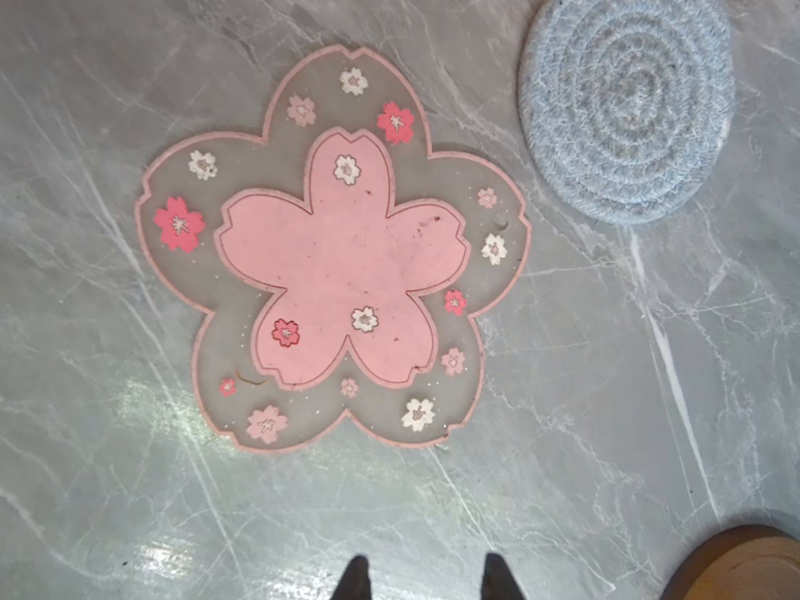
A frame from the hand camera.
State whether the gripper appears to the left or right of the grey coaster at x=628, y=61 in the photo.
[A] right [B] left
[B]
After a forward step of 70 mm, would the gripper's fingertips sit short of the grey coaster at x=628, y=61?
[A] No [B] Yes
[B]
